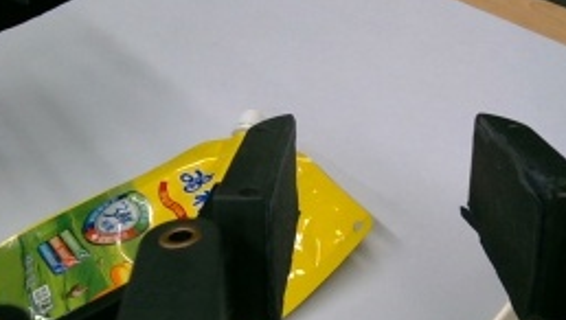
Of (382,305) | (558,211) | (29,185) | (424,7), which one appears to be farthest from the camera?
(424,7)

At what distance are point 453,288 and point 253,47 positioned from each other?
0.911ft

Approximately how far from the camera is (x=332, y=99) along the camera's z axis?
38.1 cm

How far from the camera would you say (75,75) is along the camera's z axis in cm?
46.2

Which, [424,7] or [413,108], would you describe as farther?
[424,7]

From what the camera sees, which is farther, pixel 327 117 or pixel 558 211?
pixel 327 117

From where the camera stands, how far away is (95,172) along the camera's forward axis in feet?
1.251

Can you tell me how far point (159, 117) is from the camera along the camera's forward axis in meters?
0.406

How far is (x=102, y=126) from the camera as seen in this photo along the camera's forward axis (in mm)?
412

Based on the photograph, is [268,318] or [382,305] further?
[382,305]

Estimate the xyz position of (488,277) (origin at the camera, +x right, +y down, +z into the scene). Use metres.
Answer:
(0.118, 0.068, 0.268)

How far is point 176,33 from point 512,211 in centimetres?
44.5

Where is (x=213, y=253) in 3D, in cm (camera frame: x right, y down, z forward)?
(-0.9, 1.2, 6.7)

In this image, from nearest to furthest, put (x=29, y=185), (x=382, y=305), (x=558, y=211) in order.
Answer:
(x=558, y=211)
(x=382, y=305)
(x=29, y=185)

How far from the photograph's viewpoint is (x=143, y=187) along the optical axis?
0.336 m

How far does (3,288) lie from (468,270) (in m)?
0.271

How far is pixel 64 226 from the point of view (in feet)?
1.072

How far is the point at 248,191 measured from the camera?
0.244 feet

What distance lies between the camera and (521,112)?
0.335 meters

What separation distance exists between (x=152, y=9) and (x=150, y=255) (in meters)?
0.493

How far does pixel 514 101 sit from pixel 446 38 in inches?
3.60

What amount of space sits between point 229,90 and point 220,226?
13.62 inches

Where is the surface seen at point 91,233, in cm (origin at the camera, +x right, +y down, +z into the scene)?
(-11.6, 4.4, 31.4)
